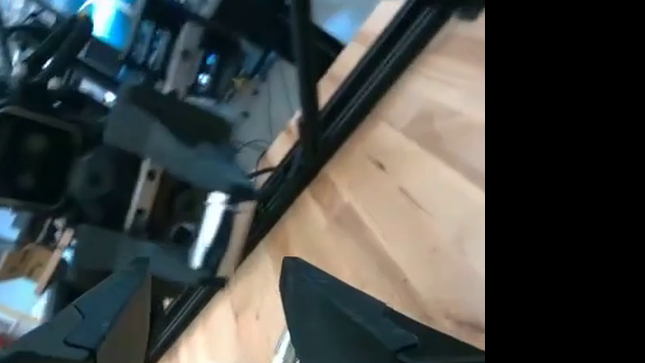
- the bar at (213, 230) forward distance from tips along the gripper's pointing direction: 0.6 in
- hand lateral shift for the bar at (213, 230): 0.1 in to the left
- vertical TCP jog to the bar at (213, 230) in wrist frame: 0.3 in up
